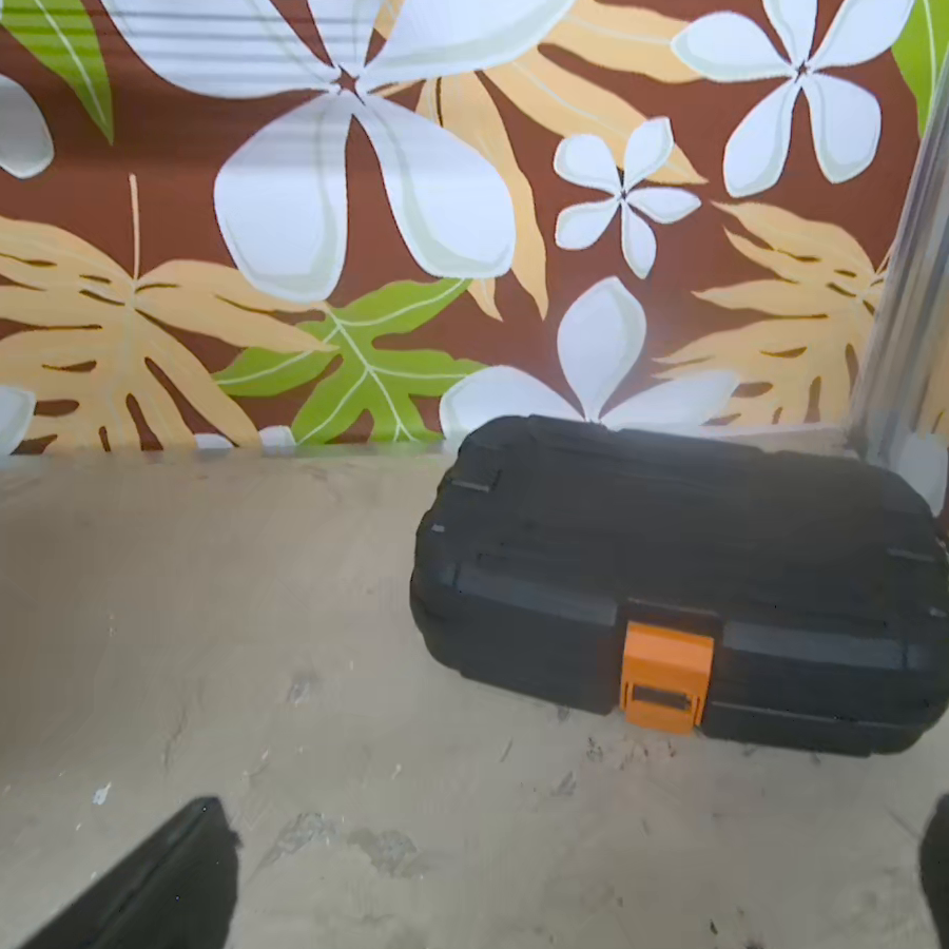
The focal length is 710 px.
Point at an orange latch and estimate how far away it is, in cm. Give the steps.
Position in the image: (667, 659)
Endpoints: (622, 672), (708, 686)
Apparent size = sqrt((708 - 622)^2 + (686 - 672)^2) = 87 px
True size: about 3.6 cm
Depth = focal length * true size / apparent size = 710 * 3.6 / 87 = 29.4 cm
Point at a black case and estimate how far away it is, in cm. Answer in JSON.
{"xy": [583, 527], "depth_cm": 33.5}
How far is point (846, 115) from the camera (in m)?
0.454
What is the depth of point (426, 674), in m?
0.347
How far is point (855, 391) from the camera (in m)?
0.562
